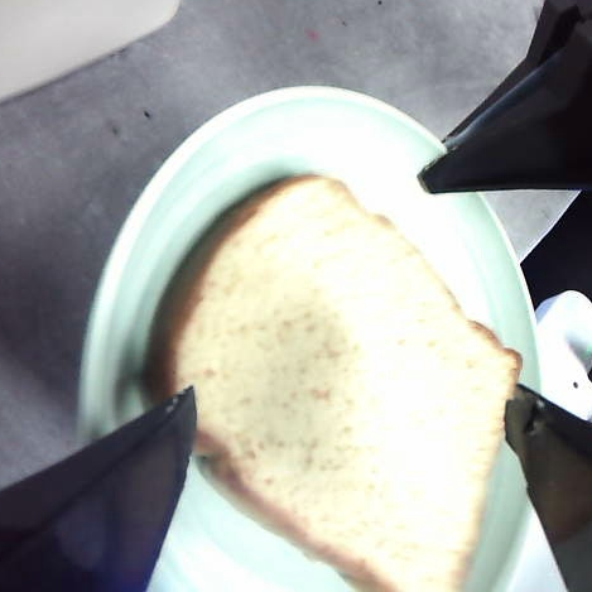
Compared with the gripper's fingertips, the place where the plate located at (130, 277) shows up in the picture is higher.
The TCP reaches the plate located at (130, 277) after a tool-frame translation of 2 inches to the left, 1 inch up and 1 inch forward.
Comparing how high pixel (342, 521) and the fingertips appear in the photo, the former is lower.
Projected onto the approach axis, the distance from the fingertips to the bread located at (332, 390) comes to 1 inch.
